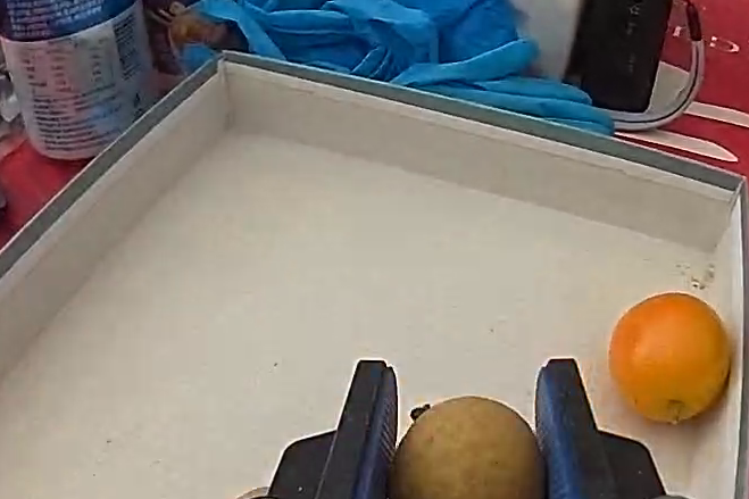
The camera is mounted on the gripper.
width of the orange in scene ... 3.4 cm
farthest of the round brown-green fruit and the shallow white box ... the shallow white box
